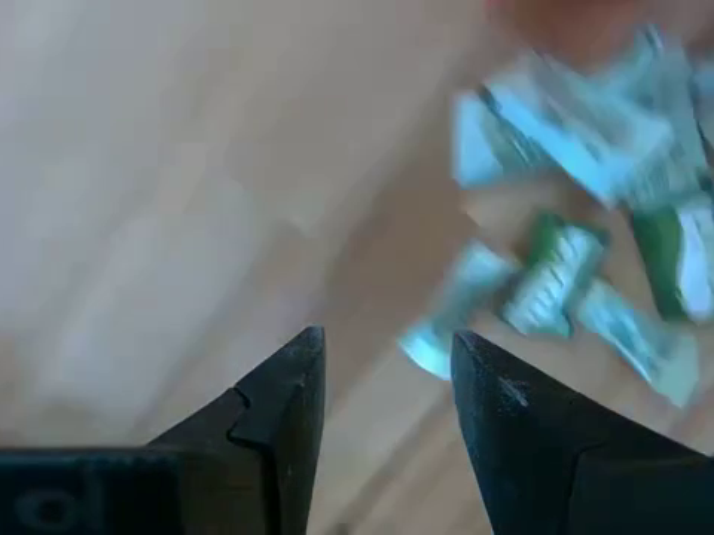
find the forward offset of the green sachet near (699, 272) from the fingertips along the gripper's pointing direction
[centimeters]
8.7

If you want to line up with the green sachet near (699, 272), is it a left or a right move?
right

